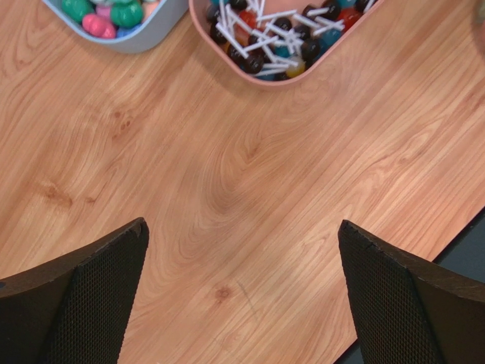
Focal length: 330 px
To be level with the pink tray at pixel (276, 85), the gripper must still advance eleven centimetres.
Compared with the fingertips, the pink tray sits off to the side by two centimetres to the right.
